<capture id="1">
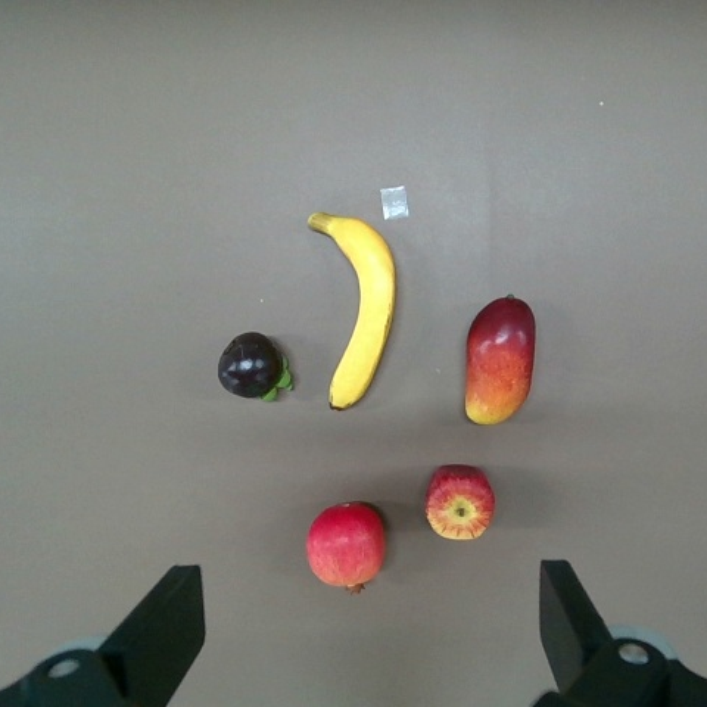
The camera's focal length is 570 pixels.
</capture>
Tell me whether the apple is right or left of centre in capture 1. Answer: right
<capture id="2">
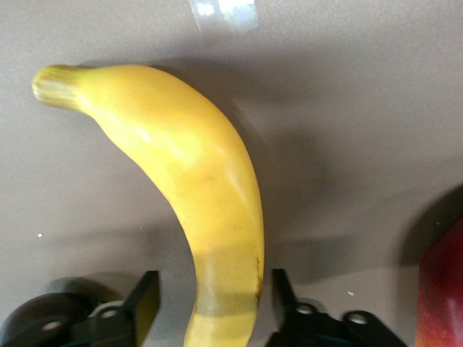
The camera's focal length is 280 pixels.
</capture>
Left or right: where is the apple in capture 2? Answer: right
